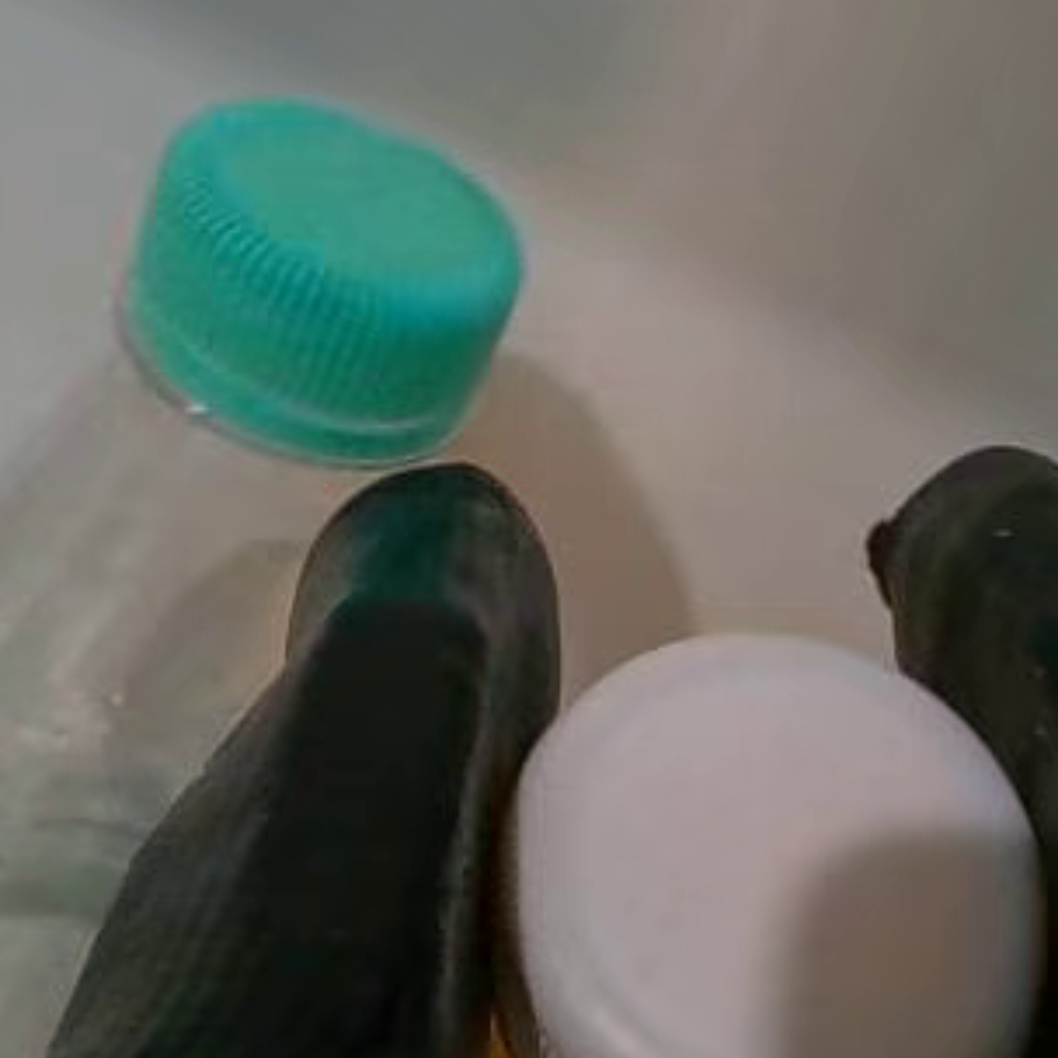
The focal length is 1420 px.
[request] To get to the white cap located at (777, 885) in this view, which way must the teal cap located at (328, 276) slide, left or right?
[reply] right
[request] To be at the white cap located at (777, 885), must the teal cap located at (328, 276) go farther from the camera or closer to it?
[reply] closer
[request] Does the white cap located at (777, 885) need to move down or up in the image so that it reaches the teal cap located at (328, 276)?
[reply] up
